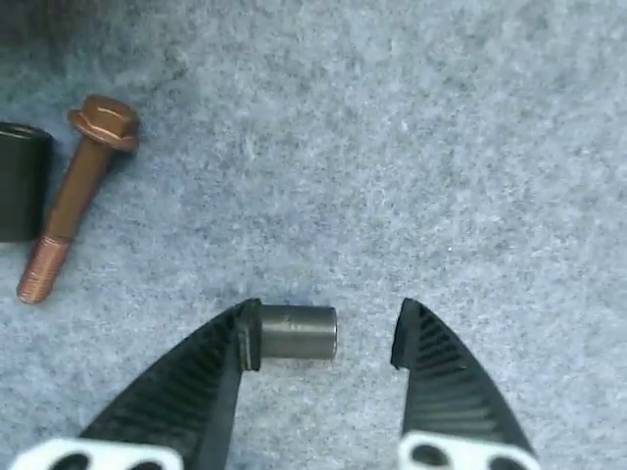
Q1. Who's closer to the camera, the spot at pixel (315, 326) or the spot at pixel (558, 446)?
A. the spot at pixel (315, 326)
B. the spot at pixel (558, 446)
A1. A

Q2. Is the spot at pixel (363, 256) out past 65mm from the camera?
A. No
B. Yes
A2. B

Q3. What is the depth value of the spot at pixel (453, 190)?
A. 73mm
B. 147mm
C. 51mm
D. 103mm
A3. B

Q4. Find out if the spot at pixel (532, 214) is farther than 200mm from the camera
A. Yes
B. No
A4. B

